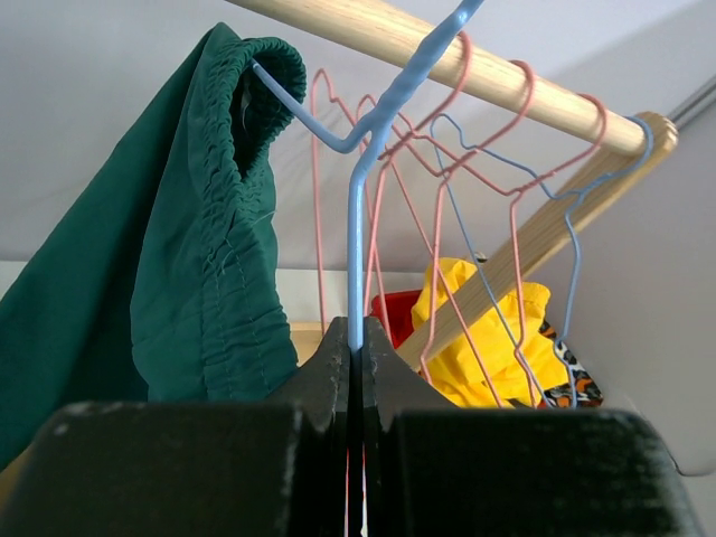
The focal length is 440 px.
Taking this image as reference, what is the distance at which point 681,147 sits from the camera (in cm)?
81.0

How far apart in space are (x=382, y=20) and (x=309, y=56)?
0.287m

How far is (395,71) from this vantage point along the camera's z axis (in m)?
0.538

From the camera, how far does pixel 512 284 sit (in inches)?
20.23

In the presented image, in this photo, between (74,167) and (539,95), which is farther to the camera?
(74,167)

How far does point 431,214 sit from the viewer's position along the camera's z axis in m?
0.847

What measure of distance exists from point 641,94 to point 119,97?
78.9 cm

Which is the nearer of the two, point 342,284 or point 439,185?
point 439,185

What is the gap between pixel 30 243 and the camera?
59.9 cm

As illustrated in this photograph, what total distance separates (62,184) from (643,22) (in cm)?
80.2

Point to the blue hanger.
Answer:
(357, 246)

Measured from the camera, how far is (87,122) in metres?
0.473

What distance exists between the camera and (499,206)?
901 millimetres

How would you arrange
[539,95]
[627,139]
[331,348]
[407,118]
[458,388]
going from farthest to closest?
[458,388], [407,118], [627,139], [539,95], [331,348]

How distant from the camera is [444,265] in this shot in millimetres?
766

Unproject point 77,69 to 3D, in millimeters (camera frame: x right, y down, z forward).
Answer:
(-281, -200, 423)

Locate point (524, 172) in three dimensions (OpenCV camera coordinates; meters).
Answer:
(0.306, -0.188, 0.817)

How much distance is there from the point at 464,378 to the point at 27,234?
2.209 feet
